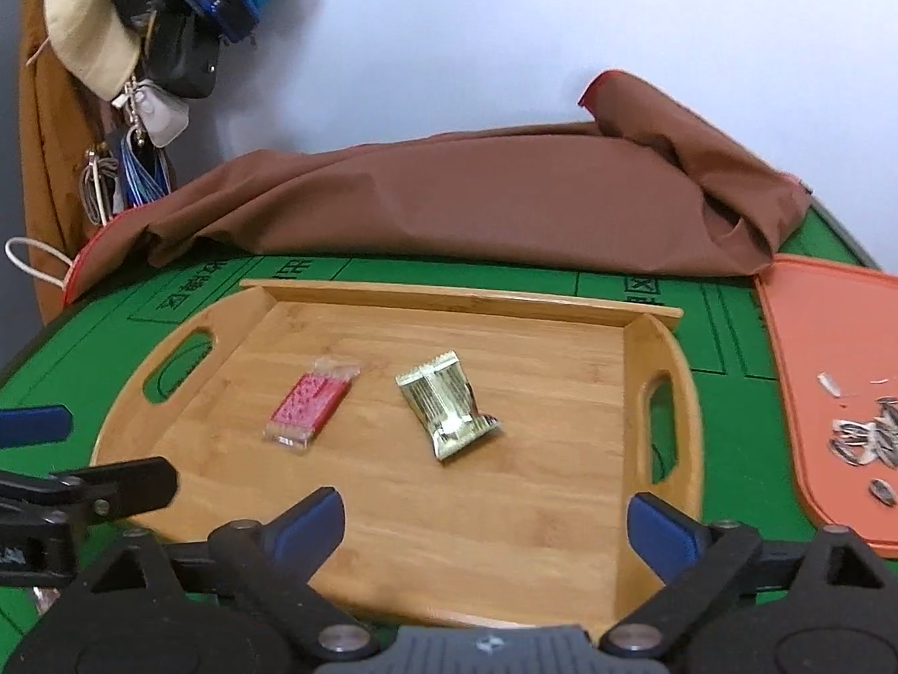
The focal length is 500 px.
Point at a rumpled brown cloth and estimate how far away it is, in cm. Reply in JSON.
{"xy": [498, 196], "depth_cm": 48.3}
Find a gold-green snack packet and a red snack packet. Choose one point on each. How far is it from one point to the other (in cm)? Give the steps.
Gold-green snack packet: pixel (446, 405), depth ≈ 28.8 cm
Red snack packet: pixel (312, 403), depth ≈ 30.2 cm
Difference in the image plane ≈ 8.7 cm
Depth difference = 30.2 - 28.8 = 1.4 cm
Straight-line distance = sqrt(difference in the image plane^2 + depth difference^2) = sqrt(8.7^2 + 1.4^2) = 8.8 cm
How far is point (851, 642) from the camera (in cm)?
4.6
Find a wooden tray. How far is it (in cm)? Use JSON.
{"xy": [666, 343], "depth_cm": 30.7}
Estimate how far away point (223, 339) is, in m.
0.362
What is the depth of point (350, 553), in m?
0.229
